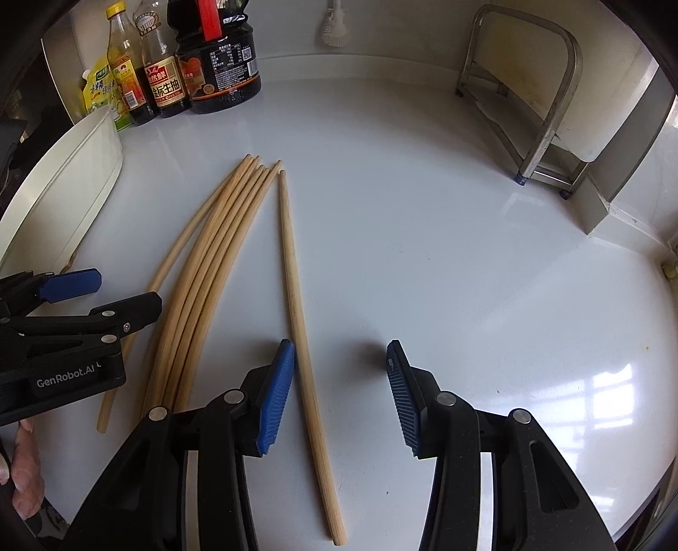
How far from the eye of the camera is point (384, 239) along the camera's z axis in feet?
0.514

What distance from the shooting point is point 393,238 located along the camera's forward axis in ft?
0.516

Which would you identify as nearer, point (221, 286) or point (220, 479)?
point (220, 479)

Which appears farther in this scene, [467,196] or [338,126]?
[338,126]

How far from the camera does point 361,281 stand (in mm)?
144

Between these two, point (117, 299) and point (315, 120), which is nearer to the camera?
point (117, 299)

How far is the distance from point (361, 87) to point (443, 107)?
0.109 meters

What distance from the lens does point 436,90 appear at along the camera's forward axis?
0.919ft

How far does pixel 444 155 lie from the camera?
0.200m

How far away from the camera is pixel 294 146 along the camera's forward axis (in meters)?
0.200

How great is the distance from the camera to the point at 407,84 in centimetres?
28.1

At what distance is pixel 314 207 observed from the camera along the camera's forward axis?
16.7cm

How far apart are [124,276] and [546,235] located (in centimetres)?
33.5

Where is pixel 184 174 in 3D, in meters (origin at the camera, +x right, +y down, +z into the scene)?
(-0.141, -0.103, 0.189)

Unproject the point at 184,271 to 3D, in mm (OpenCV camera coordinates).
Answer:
(-92, -10, 134)

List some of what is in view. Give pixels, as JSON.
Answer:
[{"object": "metal rack", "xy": [546, 106]}]

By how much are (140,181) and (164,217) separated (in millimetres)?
87

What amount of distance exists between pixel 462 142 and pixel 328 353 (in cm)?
24.0
